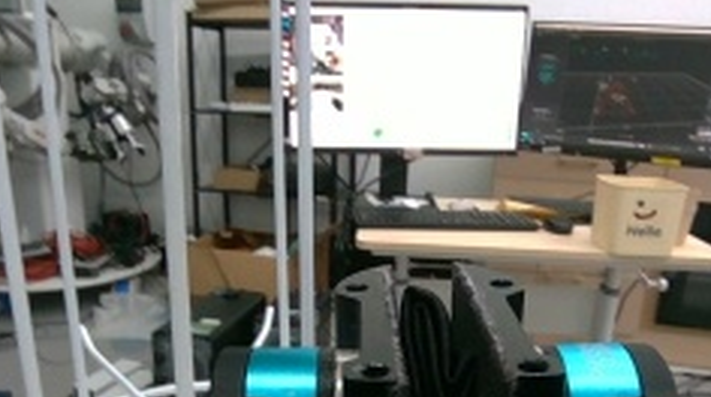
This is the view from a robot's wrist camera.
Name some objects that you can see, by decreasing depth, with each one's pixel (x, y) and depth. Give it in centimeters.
- brown cardboard box: [224, 178]; 318.6 cm
- black metal shelf: [227, 112]; 304.5 cm
- brown cardboard box: [218, 260]; 268.3 cm
- computer monitor: [387, 76]; 163.1 cm
- black keyboard: [366, 218]; 154.1 cm
- beige Hello box: [631, 215]; 132.3 cm

